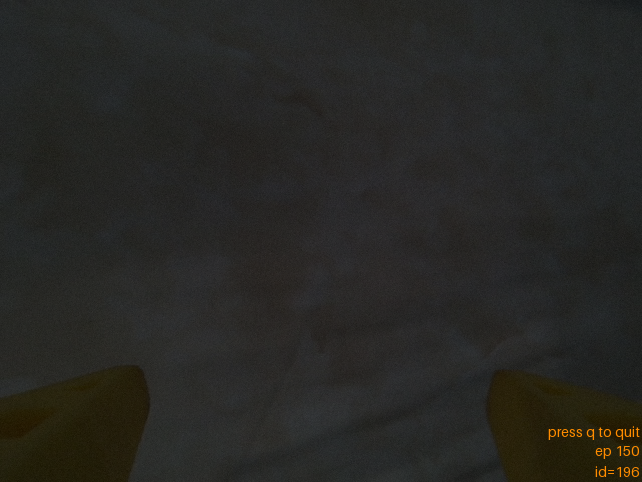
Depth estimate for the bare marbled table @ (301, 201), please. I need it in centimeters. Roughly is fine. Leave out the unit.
21
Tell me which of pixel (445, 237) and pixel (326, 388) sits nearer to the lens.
pixel (326, 388)
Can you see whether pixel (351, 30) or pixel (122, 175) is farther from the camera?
pixel (351, 30)
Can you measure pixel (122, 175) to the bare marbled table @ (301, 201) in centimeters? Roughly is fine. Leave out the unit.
9
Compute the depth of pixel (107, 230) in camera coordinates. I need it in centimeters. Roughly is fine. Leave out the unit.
18
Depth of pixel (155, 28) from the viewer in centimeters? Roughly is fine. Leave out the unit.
21
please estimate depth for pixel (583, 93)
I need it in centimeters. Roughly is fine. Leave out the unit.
29
